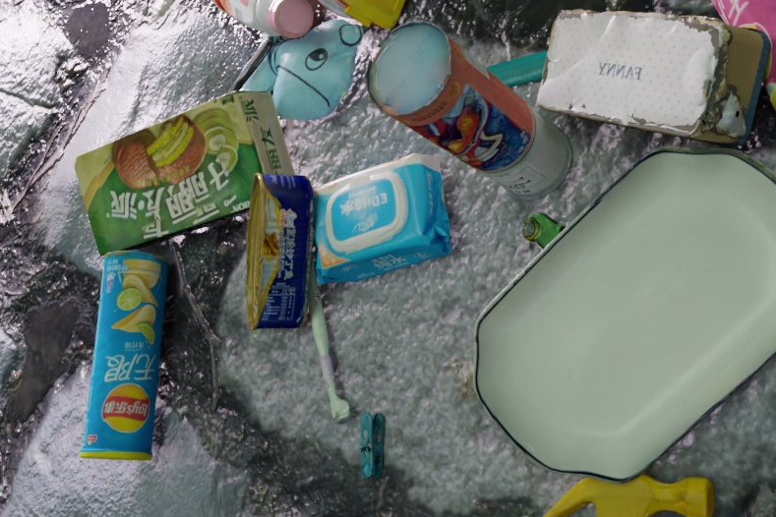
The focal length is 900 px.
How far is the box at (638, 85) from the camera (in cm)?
68.3
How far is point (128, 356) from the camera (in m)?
0.903
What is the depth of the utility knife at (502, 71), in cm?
81.9
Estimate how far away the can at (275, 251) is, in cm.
84.0
